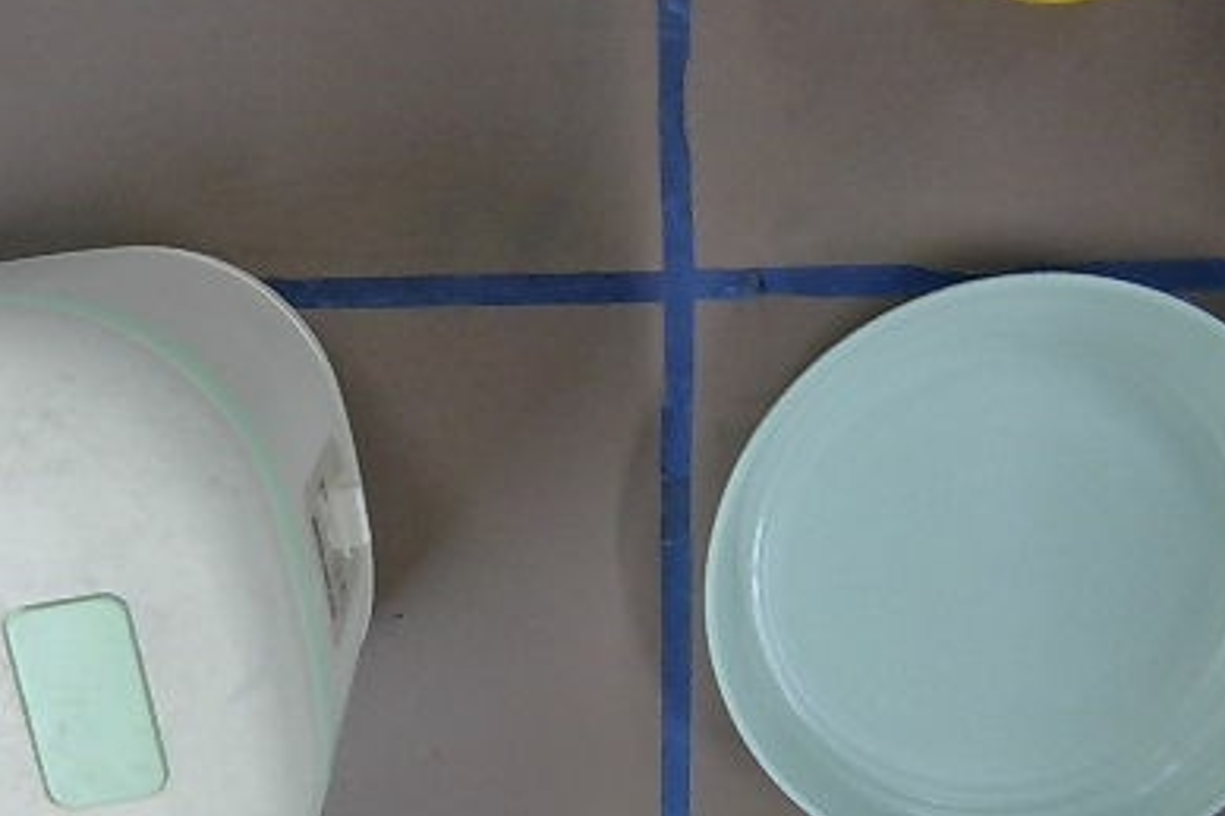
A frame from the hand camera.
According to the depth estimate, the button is 29.7 cm from the camera.
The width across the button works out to 2.5 cm.
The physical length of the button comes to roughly 4.4 cm.
